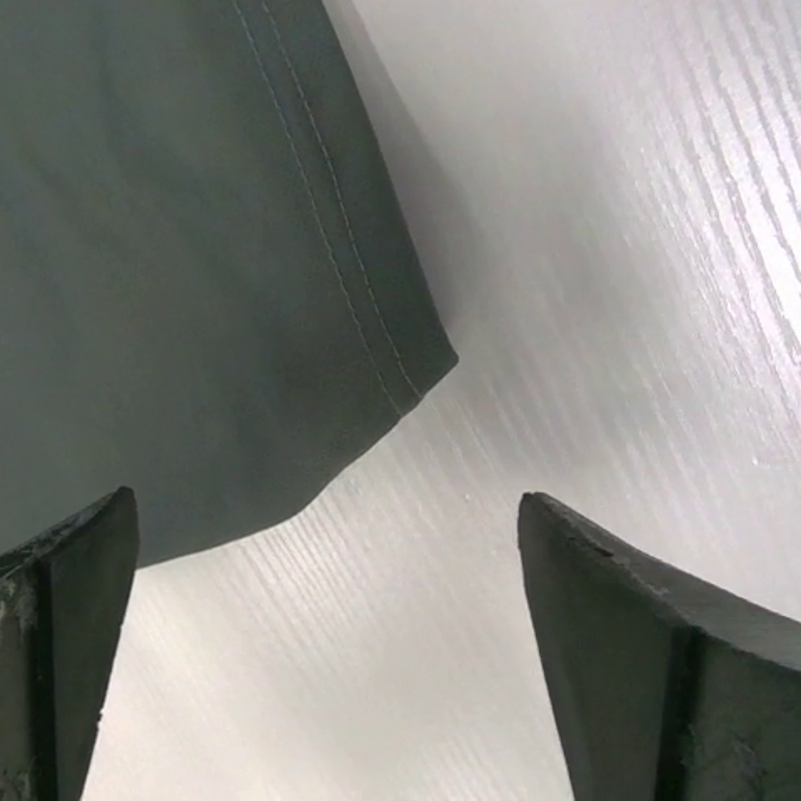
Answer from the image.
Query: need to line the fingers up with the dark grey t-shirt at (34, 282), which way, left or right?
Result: left
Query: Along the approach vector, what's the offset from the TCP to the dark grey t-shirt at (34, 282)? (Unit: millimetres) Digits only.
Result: 76
